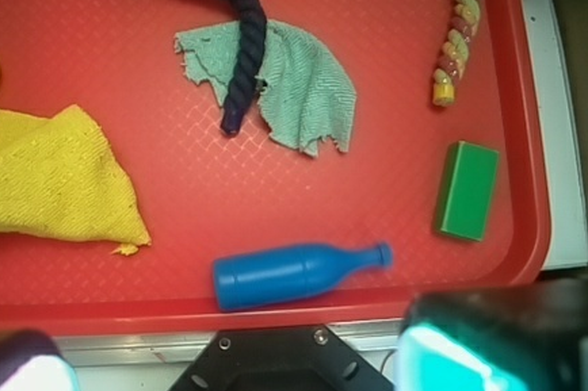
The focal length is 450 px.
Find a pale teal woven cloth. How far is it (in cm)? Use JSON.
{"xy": [305, 79], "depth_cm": 31.8}
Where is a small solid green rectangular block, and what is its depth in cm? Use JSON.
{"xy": [468, 190], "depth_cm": 30.7}
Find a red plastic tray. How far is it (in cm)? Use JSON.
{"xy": [34, 20], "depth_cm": 32.4}
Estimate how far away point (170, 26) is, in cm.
32.6
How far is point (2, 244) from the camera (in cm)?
31.1
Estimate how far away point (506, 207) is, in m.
0.319
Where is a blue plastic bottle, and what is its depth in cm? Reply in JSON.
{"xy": [291, 272], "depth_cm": 28.5}
